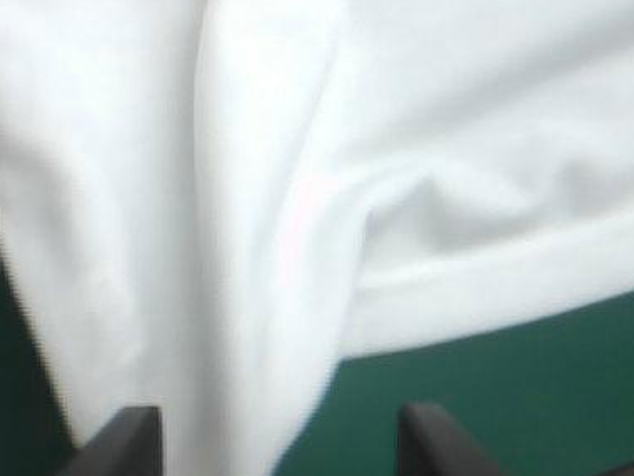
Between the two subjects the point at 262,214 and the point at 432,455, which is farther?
the point at 262,214

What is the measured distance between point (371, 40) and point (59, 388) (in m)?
0.118

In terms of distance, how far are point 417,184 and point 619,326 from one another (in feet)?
0.262

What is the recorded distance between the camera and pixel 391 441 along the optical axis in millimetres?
233

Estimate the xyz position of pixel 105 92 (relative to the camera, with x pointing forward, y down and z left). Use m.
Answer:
(0.196, -0.035, 0.051)

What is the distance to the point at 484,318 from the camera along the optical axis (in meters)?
0.234

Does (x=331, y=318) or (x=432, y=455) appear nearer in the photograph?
(x=432, y=455)

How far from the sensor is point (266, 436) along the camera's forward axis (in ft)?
0.702

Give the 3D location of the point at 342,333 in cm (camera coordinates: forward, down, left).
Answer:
(22.1, 2.6, -0.7)

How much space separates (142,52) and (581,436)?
0.550ft

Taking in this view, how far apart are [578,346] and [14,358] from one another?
157 mm

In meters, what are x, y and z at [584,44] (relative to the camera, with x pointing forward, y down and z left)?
(0.231, -0.053, -0.073)

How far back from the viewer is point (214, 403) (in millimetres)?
211

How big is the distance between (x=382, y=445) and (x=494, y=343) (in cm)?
4.3

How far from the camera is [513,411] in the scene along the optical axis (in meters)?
0.243

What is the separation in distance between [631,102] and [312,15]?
0.319ft

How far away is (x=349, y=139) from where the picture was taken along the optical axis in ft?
0.706

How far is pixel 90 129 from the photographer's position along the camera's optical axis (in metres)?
0.194

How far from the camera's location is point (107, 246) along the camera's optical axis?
0.197m

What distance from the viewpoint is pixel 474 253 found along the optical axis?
23.0 cm
